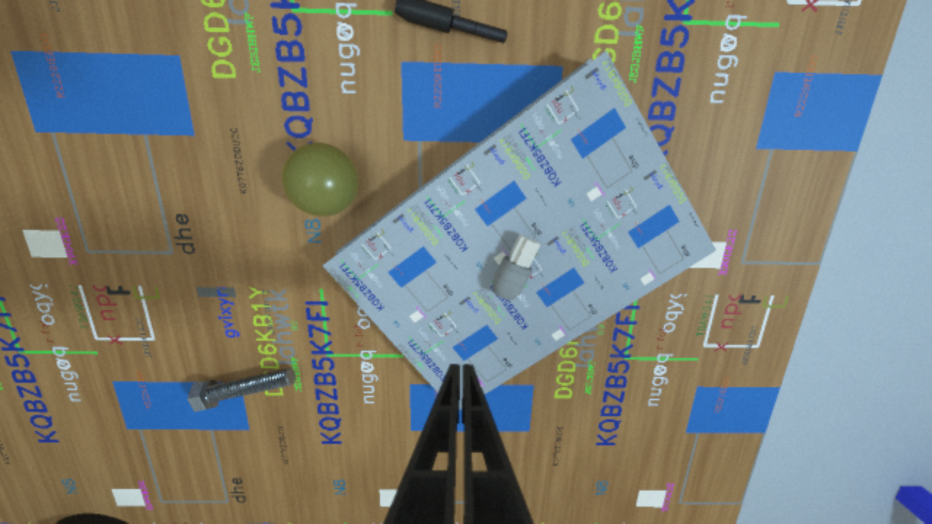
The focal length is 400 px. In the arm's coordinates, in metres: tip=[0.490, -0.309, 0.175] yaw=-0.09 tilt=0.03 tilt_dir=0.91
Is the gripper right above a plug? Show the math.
Plug: at (516, 268)
Spot straight below the gripper: (460, 300)
Offset right in the picture ≈ 0.030 m
Offset up in the picture ≈ 0.026 m
Picture right, in the arm's axes = (cos(yaw), sin(yaw)) = (cos(-0.09), sin(-0.09)) = (0.996, -0.090)
Picture up, in the arm's axes = (-sin(yaw), cos(yaw)) = (0.090, 0.996)
Move = offset right * picture right + offset up * picture up = 0.030 * (0.996, -0.090) + 0.026 * (0.090, 0.996) = (0.032, 0.023) m
Target = tip + move = (0.490, -0.309) + (0.032, 0.023) = (0.522, -0.286) m
Distance to move = sqrt(0.032^2 + 0.023^2) = 0.039 m
Lined up (within 0.02 m)? 0.039 >= 0.02, so no
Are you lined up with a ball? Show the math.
Ball: at (319, 179)
Spot straight below the gripper: (460, 300)
Offset right in the picture ≈ -0.072 m
Offset up in the picture ≈ 0.073 m
Picture right, in the arm's axes = (cos(yaw), sin(yaw)) = (cos(-0.09), sin(-0.09)) = (0.996, -0.090)
Picture up, in the arm's axes = (-sin(yaw), cos(yaw)) = (0.090, 0.996)
Move = offset right * picture right + offset up * picture up = -0.072 * (0.996, -0.090) + 0.073 * (0.090, 0.996) = (-0.065, 0.079) m
Target = tip + move = (0.490, -0.309) + (-0.065, 0.079) = (0.425, -0.230) m
Distance to move = sqrt((-0.065)^2 + 0.079^2) = 0.102 m
Lined up (within 0.02 m)? 0.102 >= 0.02, so no
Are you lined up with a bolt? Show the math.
Bolt: at (236, 387)
Spot straight below the gripper: (460, 300)
Offset right in the picture ≈ -0.150 m
Offset up in the picture ≈ -0.070 m
Picture right, in the arm's axes = (cos(yaw), sin(yaw)) = (cos(-0.09), sin(-0.09)) = (0.996, -0.090)
Picture up, in the arm's axes = (-sin(yaw), cos(yaw)) = (0.090, 0.996)
Move = offset right * picture right + offset up * picture up = -0.150 * (0.996, -0.090) + (-0.070) * (0.090, 0.996) = (-0.156, -0.056) m
Target = tip + move = (0.490, -0.309) + (-0.156, -0.056) = (0.334, -0.365) m
Distance to move = sqrt((-0.156)^2 + (-0.056)^2) = 0.166 m
Lined up (within 0.02 m)? 0.166 >= 0.02, so no
